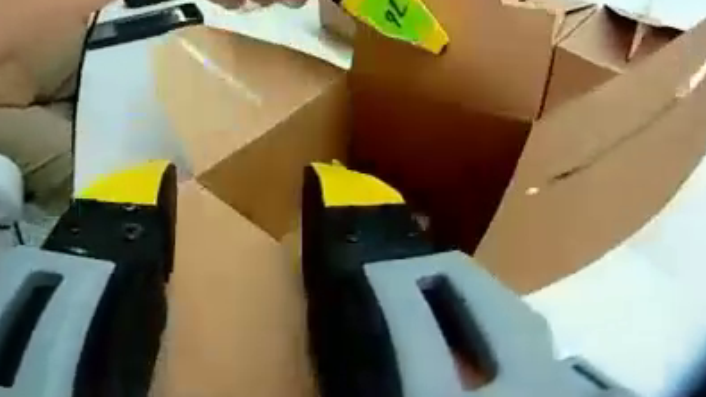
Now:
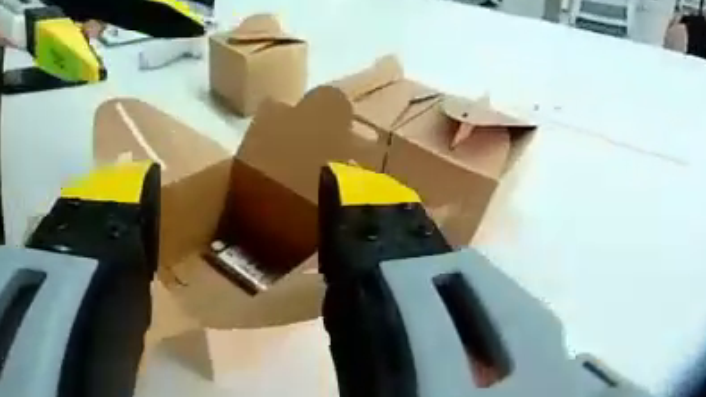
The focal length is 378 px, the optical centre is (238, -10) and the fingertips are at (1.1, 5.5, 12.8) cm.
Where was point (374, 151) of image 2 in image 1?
[539, 65]
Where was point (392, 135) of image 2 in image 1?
[556, 48]
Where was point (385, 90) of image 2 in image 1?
[534, 0]
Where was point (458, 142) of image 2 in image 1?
[635, 51]
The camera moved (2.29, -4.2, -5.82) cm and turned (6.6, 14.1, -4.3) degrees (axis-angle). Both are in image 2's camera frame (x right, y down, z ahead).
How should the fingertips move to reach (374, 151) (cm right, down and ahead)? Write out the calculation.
In image 1: (539, 65)
Lens distortion: too large to triangulate
Depth ~ 26.4 cm
Right of the camera ~ 10.7 cm
Down from the camera ~ 12.7 cm
From the fingertips = (right, down, depth) - fingertips = (10.7, 12.7, 26.4) - (1.1, 5.5, 12.8) = (9.6, 7.2, 13.6) cm
If I closed now, would that point be between the fingertips? no
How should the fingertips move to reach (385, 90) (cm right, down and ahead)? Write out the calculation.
In image 1: (534, 0)
Lens distortion: too large to triangulate
Depth ~ 31.1 cm
Right of the camera ~ 13.1 cm
Down from the camera ~ 9.0 cm
From the fingertips = (right, down, depth) - fingertips = (13.1, 9.0, 31.1) - (1.1, 5.5, 12.8) = (12.0, 3.5, 18.3) cm
If I closed now, would that point be between the fingertips? no
